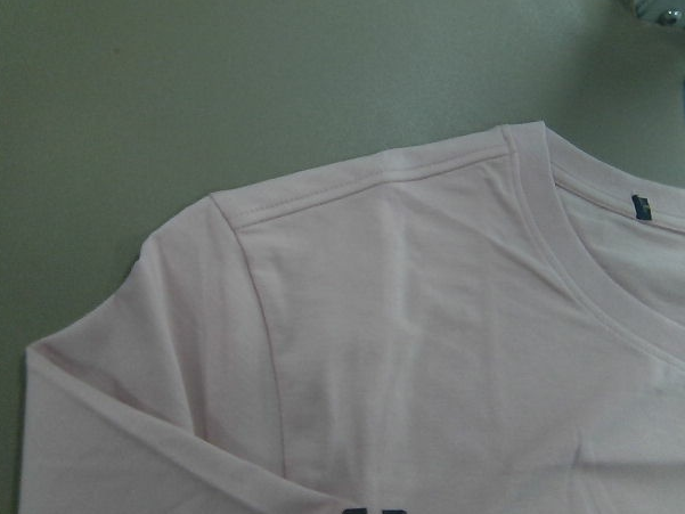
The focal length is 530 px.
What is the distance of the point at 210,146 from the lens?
0.20 metres

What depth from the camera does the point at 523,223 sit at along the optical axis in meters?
0.23

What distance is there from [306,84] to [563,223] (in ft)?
0.41

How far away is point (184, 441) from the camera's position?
16.4 centimetres

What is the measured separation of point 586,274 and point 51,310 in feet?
0.67

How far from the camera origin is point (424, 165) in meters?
0.22

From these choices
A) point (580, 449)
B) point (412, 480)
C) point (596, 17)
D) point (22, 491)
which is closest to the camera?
point (22, 491)

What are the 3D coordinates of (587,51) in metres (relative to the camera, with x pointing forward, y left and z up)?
(0.271, -0.125, 0.105)

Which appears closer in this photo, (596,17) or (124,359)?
(124,359)

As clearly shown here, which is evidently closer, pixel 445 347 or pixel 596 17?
pixel 445 347

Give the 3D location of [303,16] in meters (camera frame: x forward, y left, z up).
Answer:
(0.230, 0.017, 0.104)

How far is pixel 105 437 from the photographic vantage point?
0.522 ft

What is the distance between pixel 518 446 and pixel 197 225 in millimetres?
140

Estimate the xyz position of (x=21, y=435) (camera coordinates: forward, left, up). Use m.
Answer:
(0.153, 0.094, -0.052)

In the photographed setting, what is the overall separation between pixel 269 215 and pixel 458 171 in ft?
0.28

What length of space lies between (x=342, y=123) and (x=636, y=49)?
0.18 m

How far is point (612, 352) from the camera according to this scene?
0.22 metres

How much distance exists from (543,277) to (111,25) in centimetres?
19.9

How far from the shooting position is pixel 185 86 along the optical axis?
204 mm

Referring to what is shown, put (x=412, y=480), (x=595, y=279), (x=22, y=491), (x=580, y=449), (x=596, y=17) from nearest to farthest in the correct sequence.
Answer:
1. (x=22, y=491)
2. (x=412, y=480)
3. (x=580, y=449)
4. (x=595, y=279)
5. (x=596, y=17)

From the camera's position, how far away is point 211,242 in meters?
0.19

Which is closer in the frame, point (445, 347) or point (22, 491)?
point (22, 491)

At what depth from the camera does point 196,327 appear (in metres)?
0.18
